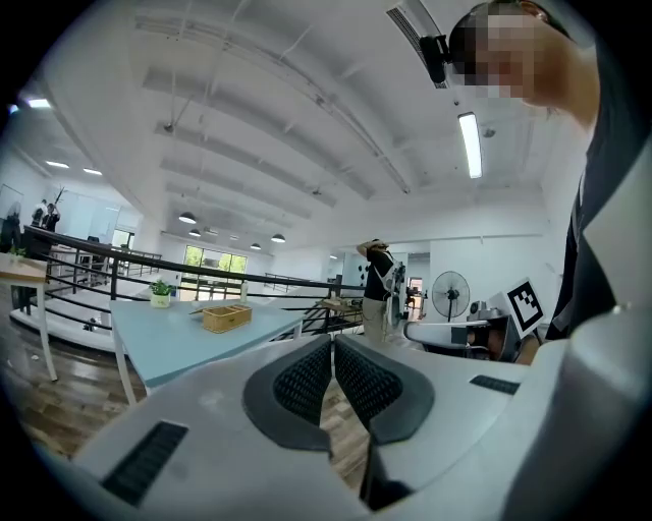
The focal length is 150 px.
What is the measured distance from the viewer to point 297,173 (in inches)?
153.79

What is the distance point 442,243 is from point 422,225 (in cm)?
63.7

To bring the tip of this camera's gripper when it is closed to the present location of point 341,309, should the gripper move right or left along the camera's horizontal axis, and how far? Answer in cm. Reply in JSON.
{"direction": "right", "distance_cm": 18.7}

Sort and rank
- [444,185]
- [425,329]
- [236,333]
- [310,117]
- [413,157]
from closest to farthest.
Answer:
[425,329]
[236,333]
[310,117]
[413,157]
[444,185]

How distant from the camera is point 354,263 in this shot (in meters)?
6.243

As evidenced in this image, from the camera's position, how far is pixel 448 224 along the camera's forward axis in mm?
2714

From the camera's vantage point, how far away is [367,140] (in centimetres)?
219.1

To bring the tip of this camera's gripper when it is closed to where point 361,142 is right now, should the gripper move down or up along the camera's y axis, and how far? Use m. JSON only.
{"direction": "up", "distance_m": 2.053}

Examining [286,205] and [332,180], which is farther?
[286,205]

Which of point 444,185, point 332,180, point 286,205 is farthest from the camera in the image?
point 286,205

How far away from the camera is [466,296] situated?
2.003 m

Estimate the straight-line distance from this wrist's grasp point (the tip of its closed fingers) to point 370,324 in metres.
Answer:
2.056

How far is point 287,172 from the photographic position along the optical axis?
3.903 meters

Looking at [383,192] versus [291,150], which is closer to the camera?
[291,150]

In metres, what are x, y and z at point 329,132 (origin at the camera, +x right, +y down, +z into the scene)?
(0.023, -2.383, 2.429)

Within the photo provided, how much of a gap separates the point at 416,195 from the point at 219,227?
7154 millimetres

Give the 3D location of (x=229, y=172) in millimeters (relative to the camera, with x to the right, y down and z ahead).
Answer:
(-2921, -2560, 3752)

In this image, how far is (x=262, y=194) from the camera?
16.154 ft

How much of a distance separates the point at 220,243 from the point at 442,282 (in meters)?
7.629

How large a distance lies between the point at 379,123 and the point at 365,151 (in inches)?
31.04

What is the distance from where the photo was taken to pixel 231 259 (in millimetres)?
6021

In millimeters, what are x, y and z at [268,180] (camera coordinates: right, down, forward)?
(-1810, -2364, 4190)

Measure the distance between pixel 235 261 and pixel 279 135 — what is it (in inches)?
212.59

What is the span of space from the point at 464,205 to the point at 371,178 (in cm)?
227.5

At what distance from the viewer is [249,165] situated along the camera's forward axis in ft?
10.958

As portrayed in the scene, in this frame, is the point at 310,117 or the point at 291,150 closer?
the point at 310,117

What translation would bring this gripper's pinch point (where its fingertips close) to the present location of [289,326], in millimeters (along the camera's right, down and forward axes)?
(-284, 434, 924)
